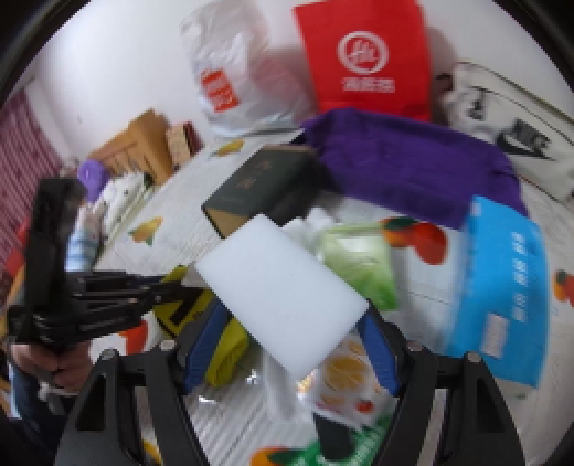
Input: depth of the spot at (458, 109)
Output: 25.4 centimetres
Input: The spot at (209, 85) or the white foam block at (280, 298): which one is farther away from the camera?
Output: The spot at (209, 85)
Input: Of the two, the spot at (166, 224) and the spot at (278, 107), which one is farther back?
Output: The spot at (278, 107)
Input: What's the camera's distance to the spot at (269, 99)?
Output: 35.7 centimetres
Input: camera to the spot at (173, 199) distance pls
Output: 35.9 centimetres
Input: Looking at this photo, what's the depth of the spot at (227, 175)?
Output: 36.0 centimetres
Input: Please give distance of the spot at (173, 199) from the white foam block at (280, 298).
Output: 35.0 centimetres
